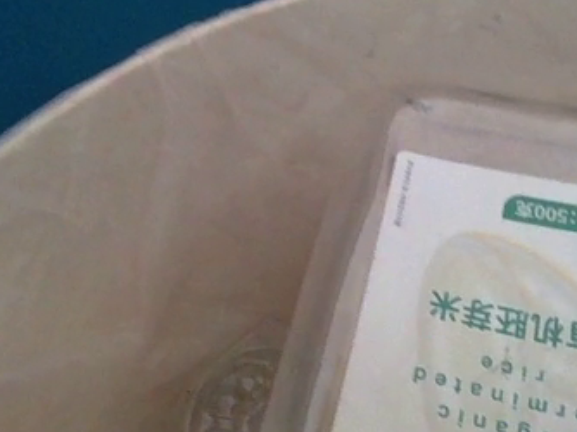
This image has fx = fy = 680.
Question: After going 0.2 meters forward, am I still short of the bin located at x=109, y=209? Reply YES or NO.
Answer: NO

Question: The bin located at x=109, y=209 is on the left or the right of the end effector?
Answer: left

